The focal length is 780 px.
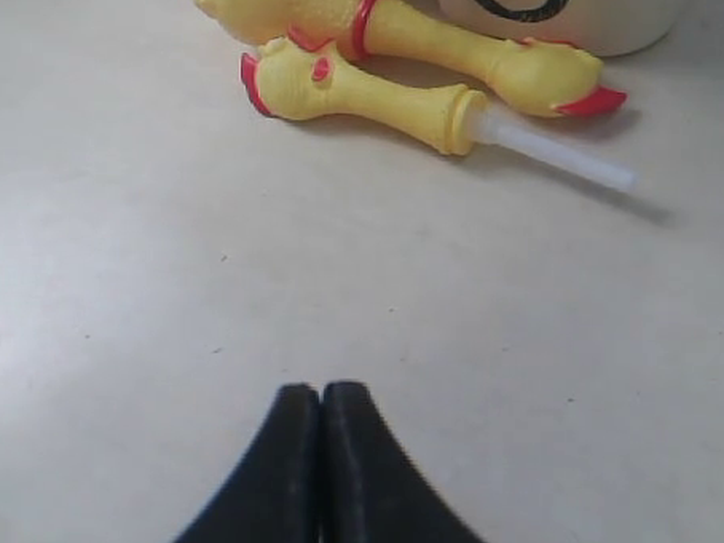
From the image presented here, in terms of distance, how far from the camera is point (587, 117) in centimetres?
47.3

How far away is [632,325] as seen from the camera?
39.3 centimetres

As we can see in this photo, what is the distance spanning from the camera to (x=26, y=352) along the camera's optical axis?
1.427 feet

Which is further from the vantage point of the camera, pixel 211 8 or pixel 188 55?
pixel 188 55

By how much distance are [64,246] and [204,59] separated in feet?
0.576

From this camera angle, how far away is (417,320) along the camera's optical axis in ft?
1.348

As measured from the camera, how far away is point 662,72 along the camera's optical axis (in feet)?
1.593

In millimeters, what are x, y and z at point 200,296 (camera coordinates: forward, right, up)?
(440, -91, -14)

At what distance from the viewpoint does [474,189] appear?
455mm

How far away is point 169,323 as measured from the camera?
1.417ft

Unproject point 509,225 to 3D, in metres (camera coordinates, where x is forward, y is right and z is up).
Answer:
(0.437, 0.081, 0.025)

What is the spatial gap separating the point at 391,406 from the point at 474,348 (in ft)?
0.167

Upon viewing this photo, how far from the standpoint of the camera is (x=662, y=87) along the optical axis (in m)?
0.479

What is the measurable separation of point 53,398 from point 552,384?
25.7cm

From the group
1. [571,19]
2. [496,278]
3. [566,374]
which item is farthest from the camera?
[571,19]

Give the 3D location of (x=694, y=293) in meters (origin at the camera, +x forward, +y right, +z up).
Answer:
(0.398, 0.162, -0.010)

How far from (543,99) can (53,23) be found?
0.400 meters

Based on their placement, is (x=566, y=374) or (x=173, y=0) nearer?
(x=566, y=374)

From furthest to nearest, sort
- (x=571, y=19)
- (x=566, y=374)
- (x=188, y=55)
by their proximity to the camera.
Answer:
(x=188, y=55)
(x=571, y=19)
(x=566, y=374)

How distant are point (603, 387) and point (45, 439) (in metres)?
0.277

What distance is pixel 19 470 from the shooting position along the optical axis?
39.5cm

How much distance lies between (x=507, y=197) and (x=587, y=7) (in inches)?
4.91

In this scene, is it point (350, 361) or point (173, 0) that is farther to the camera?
point (173, 0)
